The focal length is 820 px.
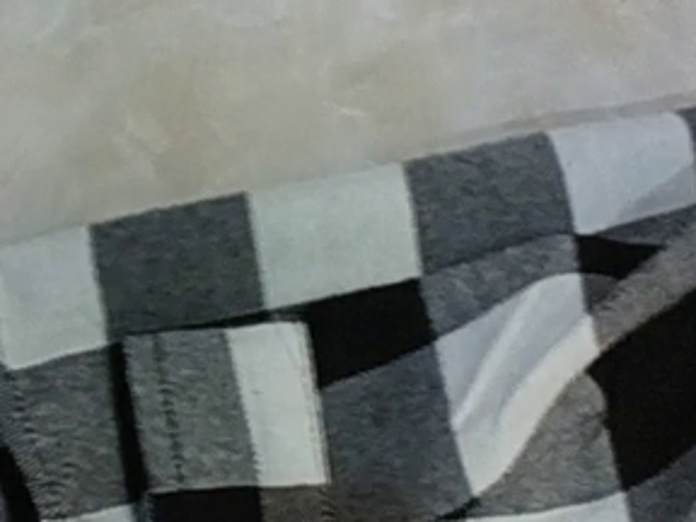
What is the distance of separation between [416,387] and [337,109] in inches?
3.07

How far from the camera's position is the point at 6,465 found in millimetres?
184

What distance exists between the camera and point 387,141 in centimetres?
21.9

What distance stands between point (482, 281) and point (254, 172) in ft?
0.218

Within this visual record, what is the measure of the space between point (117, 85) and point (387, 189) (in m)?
0.083

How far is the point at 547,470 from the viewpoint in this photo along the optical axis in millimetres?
190

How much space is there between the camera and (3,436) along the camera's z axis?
18.4cm

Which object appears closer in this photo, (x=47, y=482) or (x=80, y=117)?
(x=47, y=482)

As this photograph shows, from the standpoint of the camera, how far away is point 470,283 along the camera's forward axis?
19.5cm

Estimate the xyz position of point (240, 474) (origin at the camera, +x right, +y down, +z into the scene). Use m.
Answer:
(-0.024, 0.050, 0.186)

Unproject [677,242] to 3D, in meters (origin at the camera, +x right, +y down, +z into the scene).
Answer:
(0.081, -0.002, 0.192)

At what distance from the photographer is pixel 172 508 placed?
184mm

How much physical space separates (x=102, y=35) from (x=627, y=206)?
151 millimetres

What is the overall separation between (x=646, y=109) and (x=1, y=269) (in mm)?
179

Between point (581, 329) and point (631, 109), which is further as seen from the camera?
point (631, 109)

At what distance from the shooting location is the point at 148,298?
7.53 inches

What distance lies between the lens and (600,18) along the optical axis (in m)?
0.228

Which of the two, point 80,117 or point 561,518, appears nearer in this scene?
point 561,518

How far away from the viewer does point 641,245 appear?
0.195 metres

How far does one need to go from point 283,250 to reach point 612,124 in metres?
0.090

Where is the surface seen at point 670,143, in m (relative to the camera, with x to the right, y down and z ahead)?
(0.084, -0.027, 0.200)
